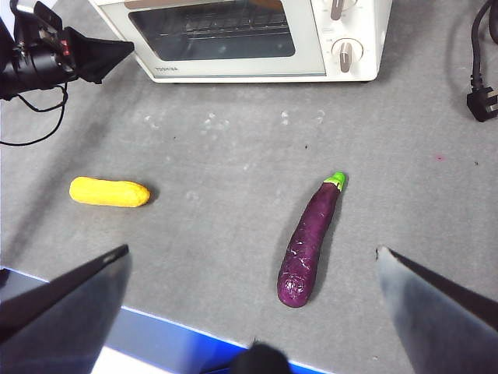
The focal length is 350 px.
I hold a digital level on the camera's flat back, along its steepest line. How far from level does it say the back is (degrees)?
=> About 34 deg.
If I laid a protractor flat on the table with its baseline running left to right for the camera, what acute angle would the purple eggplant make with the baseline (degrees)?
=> About 69 deg.
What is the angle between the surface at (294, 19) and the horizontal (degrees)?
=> About 86 deg.
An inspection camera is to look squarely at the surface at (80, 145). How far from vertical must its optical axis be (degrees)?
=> About 0 deg.
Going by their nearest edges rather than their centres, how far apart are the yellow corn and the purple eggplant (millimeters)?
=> About 223 mm.
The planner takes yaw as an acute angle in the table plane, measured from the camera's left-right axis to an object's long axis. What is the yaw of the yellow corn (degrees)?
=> About 14 deg.
